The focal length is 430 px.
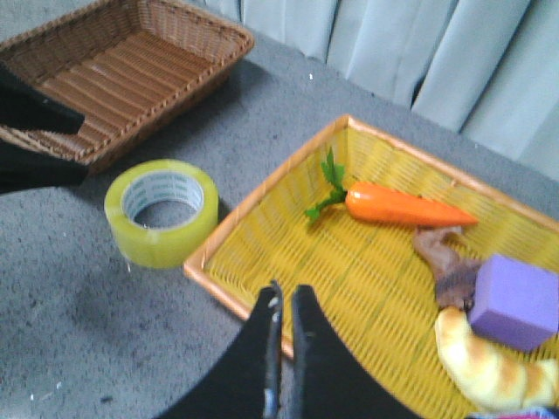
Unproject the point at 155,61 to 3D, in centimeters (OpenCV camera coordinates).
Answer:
(-19.1, -20.8, 64.3)

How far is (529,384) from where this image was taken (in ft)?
1.166

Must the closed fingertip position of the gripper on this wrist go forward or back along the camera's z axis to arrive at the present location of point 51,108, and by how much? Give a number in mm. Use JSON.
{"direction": "forward", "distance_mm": 189}

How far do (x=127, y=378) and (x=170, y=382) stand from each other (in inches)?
1.46

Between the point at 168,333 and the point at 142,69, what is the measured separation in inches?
15.82

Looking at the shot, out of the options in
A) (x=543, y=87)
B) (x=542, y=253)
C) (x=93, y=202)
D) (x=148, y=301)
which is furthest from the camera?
(x=543, y=87)

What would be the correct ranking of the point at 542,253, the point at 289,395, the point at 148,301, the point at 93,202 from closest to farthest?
1. the point at 289,395
2. the point at 148,301
3. the point at 542,253
4. the point at 93,202

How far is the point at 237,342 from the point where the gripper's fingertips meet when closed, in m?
0.034

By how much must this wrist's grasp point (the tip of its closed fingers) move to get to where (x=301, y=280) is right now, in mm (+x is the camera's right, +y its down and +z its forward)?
(19, 50, 317)

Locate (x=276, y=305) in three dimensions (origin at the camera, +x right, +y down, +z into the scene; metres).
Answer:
(-0.001, 0.024, 0.099)

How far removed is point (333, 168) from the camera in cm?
49.0

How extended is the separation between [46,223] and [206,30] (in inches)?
14.06

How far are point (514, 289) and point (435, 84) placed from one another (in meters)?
0.317

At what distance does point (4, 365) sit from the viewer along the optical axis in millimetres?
362

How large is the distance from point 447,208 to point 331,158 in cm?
13.7

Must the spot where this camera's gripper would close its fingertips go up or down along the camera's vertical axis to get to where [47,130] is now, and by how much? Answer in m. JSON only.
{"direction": "up", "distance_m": 0.084}

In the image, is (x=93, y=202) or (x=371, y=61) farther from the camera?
(x=371, y=61)

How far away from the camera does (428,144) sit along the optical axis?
1.991ft

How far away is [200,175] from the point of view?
18.23 inches

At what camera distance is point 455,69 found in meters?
0.566

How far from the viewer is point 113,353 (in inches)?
14.91

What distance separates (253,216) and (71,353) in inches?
7.88

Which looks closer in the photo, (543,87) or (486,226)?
(486,226)

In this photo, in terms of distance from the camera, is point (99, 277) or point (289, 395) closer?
point (289, 395)

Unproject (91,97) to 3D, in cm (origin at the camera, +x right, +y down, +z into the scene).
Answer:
(-25.5, -13.8, 57.5)

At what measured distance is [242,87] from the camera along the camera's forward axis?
645 mm

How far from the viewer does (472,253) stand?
477mm
